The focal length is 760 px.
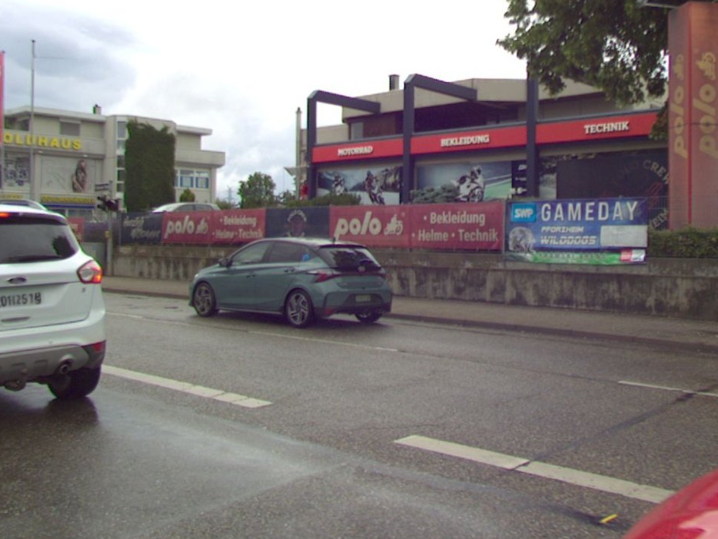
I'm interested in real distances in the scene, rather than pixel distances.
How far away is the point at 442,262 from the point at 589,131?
17.6 metres

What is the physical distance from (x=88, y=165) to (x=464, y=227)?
64749 millimetres

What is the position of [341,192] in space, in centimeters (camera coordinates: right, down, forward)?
(-92, -411, 4167)

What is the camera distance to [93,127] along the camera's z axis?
242 feet

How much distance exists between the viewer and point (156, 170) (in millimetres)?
74714

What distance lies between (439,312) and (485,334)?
268 centimetres

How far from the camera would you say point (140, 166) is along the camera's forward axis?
7343 cm

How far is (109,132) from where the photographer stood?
7303cm

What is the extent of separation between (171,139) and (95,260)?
7261 cm

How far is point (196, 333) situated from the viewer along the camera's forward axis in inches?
454

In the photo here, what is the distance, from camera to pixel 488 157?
34864mm

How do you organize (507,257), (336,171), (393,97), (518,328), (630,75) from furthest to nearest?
1. (393,97)
2. (336,171)
3. (630,75)
4. (507,257)
5. (518,328)

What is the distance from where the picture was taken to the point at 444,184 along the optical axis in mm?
36922

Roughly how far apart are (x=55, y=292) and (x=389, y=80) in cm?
4282

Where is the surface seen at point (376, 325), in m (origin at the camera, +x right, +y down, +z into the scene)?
(0.30, 0.90, 12.70)

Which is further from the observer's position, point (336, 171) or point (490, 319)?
point (336, 171)

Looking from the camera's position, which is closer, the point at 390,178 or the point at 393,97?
the point at 390,178

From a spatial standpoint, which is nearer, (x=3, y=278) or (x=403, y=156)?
(x=3, y=278)

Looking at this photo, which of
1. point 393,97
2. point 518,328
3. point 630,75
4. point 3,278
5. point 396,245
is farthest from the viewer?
point 393,97

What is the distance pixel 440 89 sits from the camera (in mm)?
39369

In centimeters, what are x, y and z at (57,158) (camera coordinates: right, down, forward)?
(-2755, -996, 7069)

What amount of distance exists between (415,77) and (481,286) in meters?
24.7

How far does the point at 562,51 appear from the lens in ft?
55.1
